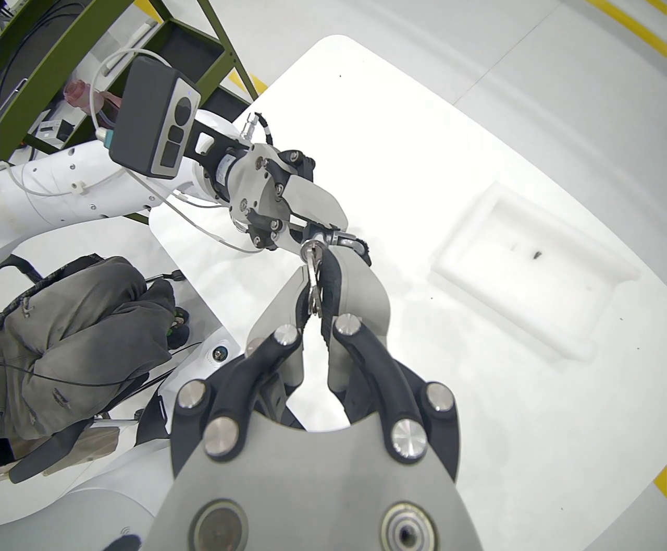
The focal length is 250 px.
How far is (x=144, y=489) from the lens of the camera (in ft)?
0.96

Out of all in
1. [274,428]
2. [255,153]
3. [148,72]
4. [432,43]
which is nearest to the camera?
[274,428]

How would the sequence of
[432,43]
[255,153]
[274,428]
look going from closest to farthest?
[274,428], [255,153], [432,43]

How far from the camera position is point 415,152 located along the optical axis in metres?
0.45

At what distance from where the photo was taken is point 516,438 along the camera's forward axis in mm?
360

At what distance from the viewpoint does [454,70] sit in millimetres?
1087

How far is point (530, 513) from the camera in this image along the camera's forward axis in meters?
0.34

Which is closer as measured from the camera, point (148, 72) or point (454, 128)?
point (148, 72)

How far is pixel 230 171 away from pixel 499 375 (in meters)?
0.48

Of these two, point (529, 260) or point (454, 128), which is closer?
point (529, 260)

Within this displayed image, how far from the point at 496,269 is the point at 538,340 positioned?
5.19 inches

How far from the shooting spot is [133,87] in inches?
5.69

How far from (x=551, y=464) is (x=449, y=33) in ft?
5.46

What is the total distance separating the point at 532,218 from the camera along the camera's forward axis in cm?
37.0

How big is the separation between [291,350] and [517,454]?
49.6 cm

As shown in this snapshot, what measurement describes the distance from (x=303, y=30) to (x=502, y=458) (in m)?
1.84

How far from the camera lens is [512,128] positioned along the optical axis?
3.293 feet

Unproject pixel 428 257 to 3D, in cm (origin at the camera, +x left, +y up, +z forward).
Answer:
(-18.2, 1.6, 42.3)

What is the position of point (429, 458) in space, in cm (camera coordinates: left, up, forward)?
(-2.6, -4.6, 5.6)

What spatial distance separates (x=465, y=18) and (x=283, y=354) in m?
1.79

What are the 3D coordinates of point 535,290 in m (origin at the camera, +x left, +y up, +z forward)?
(-0.340, -0.038, 0.372)

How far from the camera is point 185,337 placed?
104.2 centimetres

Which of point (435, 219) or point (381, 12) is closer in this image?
point (435, 219)
